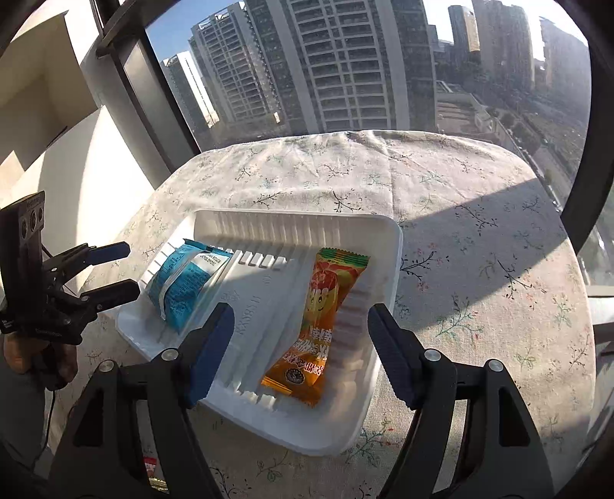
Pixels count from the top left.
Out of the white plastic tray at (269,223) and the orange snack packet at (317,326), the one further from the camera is the white plastic tray.
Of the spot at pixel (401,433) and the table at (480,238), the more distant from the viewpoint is the table at (480,238).
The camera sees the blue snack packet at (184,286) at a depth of 22.1 centimetres.
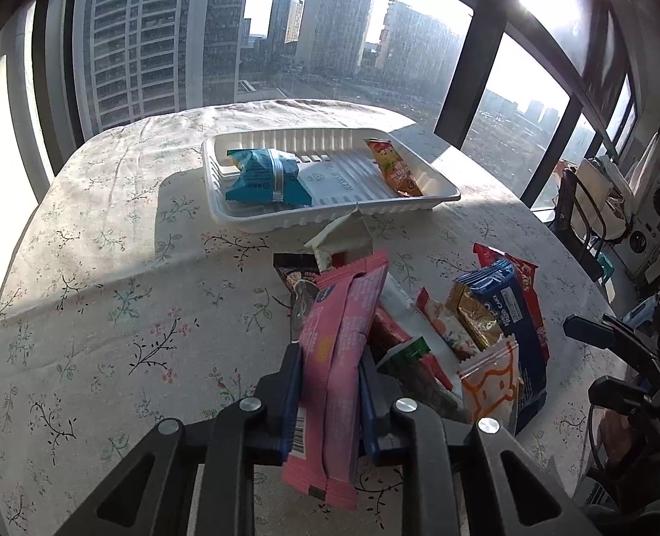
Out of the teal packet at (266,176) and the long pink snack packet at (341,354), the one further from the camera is the teal packet.
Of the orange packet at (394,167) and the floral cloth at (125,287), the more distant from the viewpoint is the orange packet.
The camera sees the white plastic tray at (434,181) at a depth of 32.5 centimetres.
